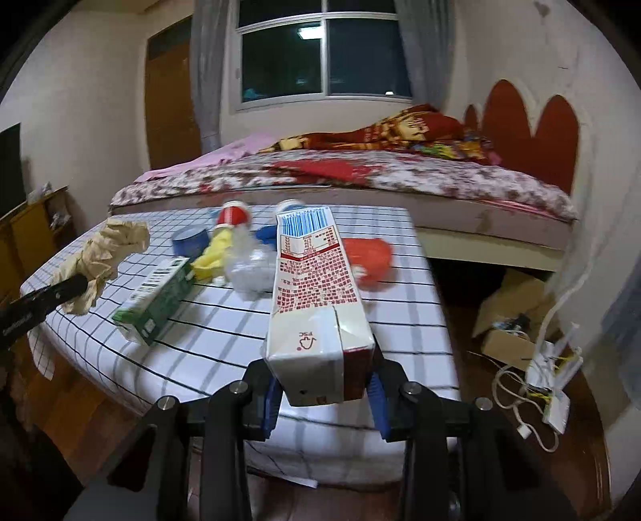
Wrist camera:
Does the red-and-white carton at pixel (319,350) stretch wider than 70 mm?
Nope
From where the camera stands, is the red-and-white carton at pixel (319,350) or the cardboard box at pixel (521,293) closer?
The red-and-white carton
